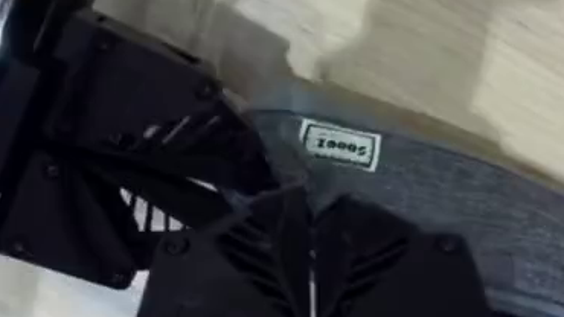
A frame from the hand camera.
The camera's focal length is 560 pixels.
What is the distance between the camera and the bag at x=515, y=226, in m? The depth is 0.228 metres.
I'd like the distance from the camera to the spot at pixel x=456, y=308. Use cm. It's about 12.0 centimetres away.
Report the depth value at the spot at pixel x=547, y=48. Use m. The spot at pixel x=547, y=48 sits about 0.268 metres away.
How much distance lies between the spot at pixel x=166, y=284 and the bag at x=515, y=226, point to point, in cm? About 15.7 centimetres apart.
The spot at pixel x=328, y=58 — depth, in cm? Roughly 28.6 centimetres from the viewpoint.
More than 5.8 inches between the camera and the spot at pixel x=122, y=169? Yep.
